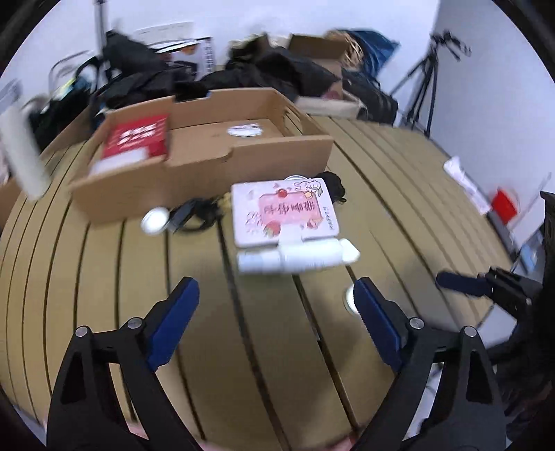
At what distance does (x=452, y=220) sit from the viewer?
11.69 inches

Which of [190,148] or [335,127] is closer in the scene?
[190,148]

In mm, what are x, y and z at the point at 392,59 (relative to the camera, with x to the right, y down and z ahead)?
(659, -913, 810)

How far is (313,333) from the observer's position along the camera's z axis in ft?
0.53

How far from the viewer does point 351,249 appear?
21.4cm

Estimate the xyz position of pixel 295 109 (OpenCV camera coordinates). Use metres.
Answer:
(0.031, -0.173, 0.300)

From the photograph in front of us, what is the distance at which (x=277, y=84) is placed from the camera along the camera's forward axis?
0.42 m

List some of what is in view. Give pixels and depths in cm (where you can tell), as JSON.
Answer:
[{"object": "white bottle", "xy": [295, 258], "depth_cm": 18.2}, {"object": "red box", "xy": [136, 136], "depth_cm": 25.8}, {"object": "tripod", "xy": [432, 62]}, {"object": "white cap", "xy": [154, 220], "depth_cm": 20.1}, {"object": "open cardboard box", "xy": [208, 163], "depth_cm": 19.9}, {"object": "pink-and-white flat box", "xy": [283, 213], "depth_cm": 21.1}]

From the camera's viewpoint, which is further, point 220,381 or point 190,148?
point 190,148

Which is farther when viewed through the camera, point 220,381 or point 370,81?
point 370,81

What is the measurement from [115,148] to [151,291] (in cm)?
21.8

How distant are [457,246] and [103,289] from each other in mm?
482

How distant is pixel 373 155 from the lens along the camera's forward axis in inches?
14.93

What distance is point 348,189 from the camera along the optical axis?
29.4cm

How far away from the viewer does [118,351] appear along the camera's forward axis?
0.160 feet

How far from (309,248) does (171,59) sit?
2.739 feet

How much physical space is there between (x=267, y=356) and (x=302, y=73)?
51.3 cm

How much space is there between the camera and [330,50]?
0.47 metres
